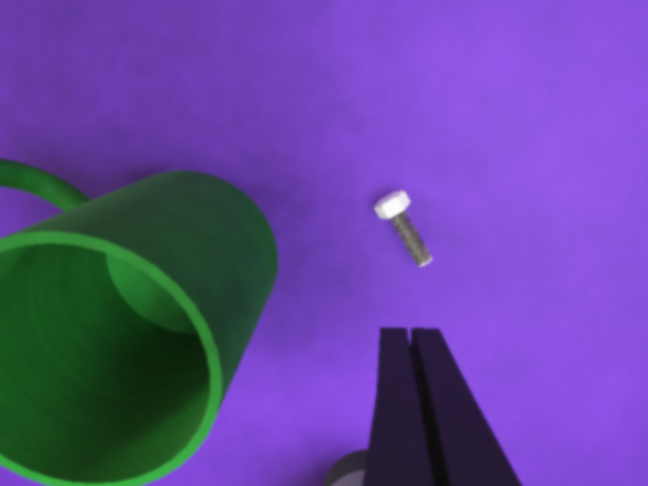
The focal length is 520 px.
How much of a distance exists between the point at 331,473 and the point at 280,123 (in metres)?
0.17

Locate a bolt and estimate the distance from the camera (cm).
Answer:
(403, 225), 21.7 cm

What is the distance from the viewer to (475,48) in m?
0.20

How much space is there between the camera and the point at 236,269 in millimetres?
172

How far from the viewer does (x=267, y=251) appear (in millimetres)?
214

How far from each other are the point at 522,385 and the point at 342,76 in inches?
6.57

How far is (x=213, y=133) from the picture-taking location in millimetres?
221

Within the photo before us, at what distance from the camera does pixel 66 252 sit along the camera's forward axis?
0.658 ft

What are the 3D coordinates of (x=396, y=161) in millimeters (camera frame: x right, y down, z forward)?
(31, -35, 219)

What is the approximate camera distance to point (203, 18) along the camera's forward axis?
20.9 cm

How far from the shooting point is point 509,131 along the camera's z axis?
212 mm

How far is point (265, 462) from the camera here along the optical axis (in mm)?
267

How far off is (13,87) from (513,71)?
7.96 inches

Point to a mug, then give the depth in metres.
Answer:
[90, 323], 0.214 metres

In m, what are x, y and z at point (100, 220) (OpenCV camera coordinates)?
(-0.059, -0.006, 0.145)
